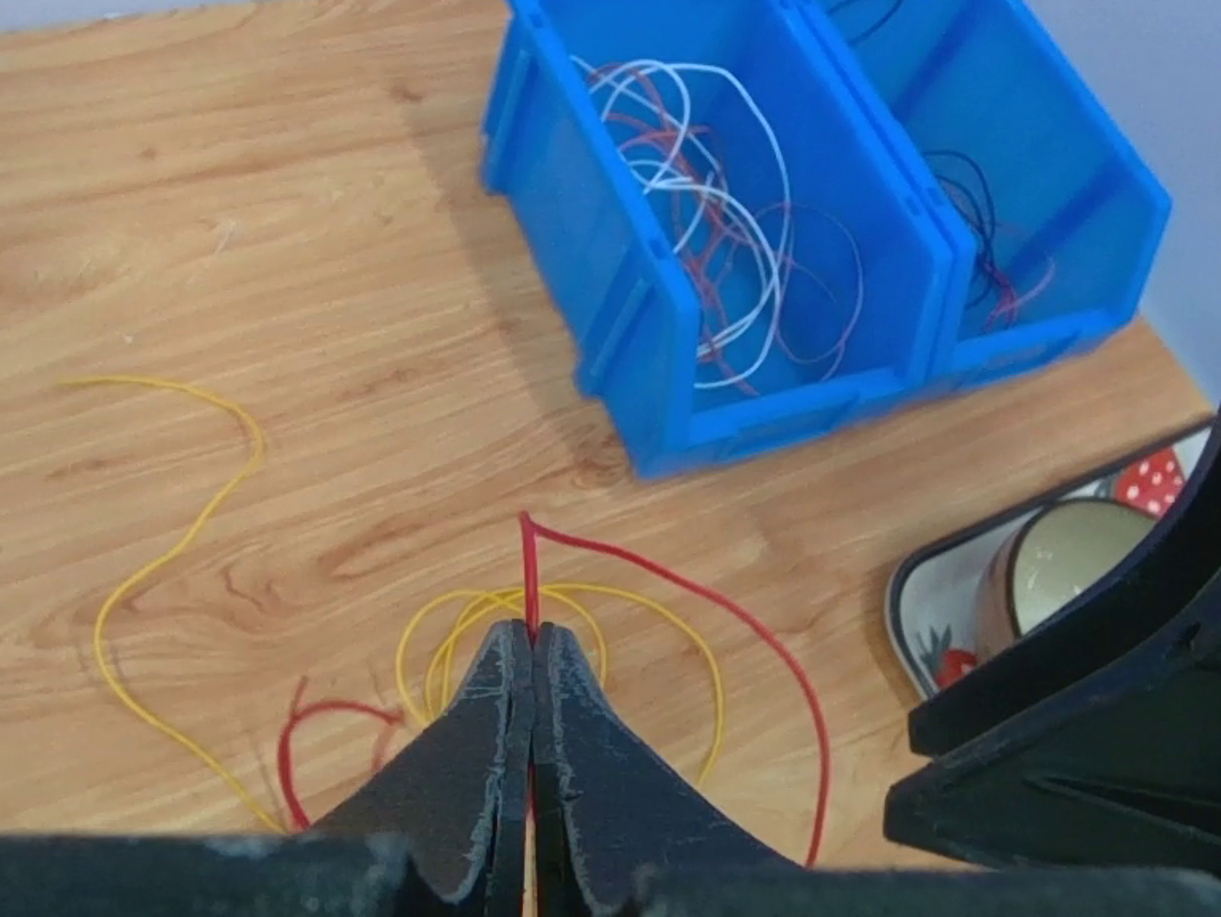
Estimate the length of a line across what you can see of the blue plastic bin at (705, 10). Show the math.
True size ≈ 17.3 cm
Edge pixels: (538, 263), (861, 114)
Size in the image = √((861 - 538)² + (263 - 114)²) = 356 px
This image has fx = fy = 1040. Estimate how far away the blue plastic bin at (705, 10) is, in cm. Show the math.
Depth = focal length · true size / size in the image = 1040 · 17.3 / 356 = 50.5 cm
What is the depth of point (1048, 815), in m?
0.223
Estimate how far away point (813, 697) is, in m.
0.489
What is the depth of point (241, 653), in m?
0.432
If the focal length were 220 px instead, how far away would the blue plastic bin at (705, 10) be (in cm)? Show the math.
Depth = focal length · true size / size in the image = 220 · 17.3 / 356 = 10.7 cm
